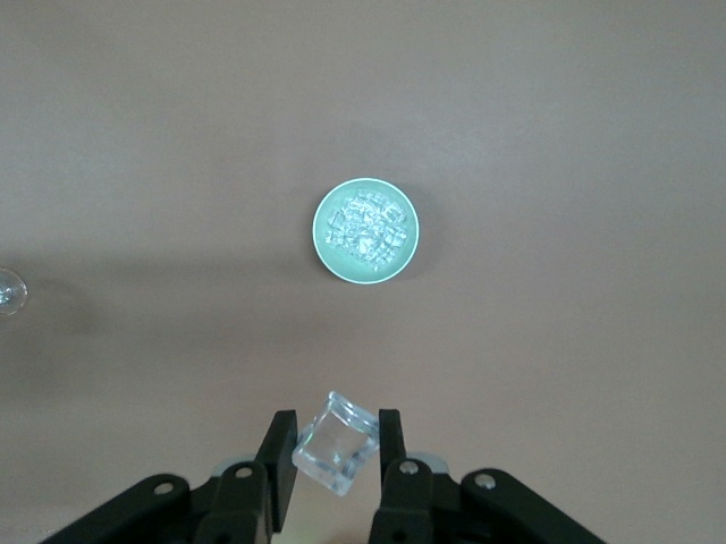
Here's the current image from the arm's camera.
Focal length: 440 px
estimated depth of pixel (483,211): 24 inches
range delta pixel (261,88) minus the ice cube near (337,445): 16 inches
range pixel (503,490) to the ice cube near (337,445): 3 inches
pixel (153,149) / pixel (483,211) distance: 18 inches
